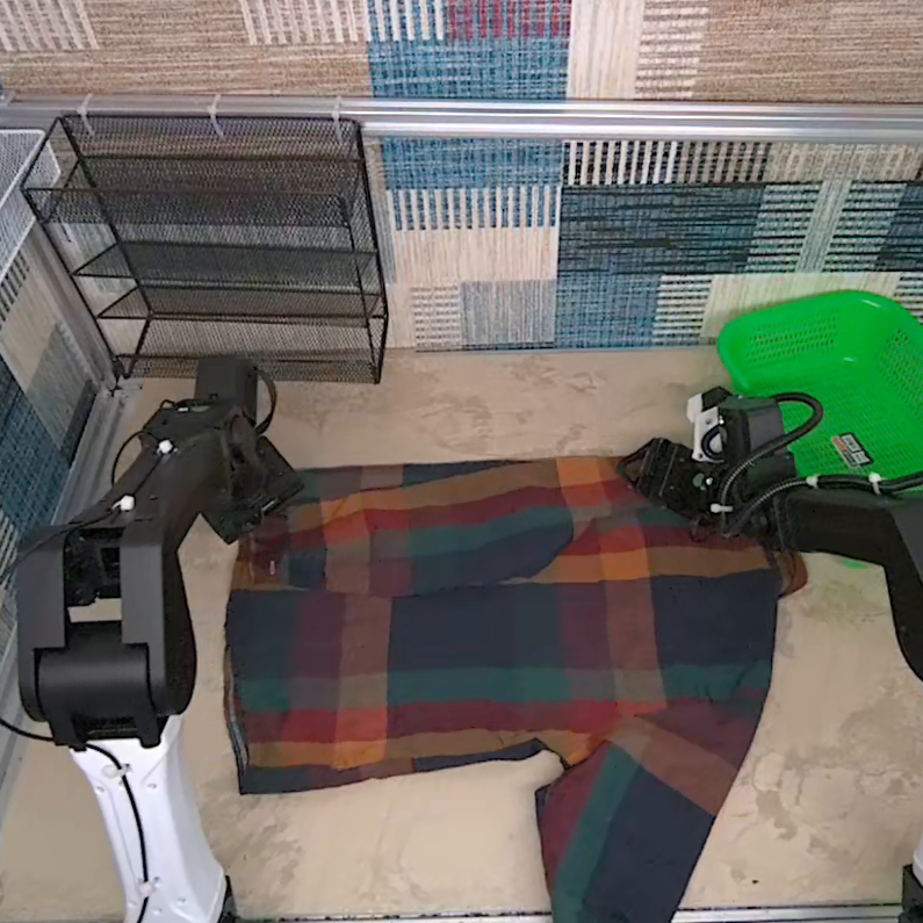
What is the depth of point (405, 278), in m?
1.17
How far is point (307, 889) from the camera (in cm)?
81.0
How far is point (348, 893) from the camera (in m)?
0.80
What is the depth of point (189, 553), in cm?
104.3
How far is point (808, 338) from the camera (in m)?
1.19
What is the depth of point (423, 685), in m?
0.92
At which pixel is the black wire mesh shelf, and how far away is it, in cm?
(199, 246), 112.8 cm
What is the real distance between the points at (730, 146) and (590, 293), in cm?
26.6
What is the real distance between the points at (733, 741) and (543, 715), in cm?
19.0
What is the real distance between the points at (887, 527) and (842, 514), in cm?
10.1
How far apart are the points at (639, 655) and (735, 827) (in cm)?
18.8
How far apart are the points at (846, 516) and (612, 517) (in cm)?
37.0
